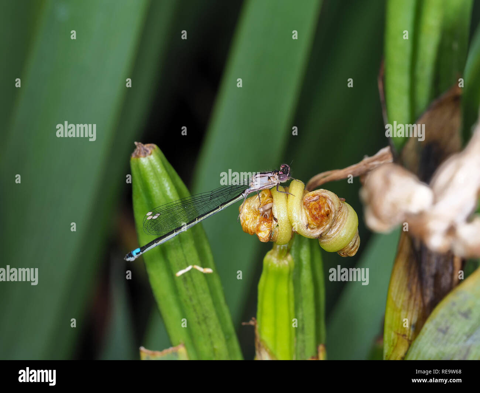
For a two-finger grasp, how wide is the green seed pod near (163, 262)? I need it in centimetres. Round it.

roughly 1 cm

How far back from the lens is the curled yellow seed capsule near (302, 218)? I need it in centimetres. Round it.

roughly 8 cm

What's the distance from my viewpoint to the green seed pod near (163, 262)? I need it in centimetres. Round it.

roughly 9 cm

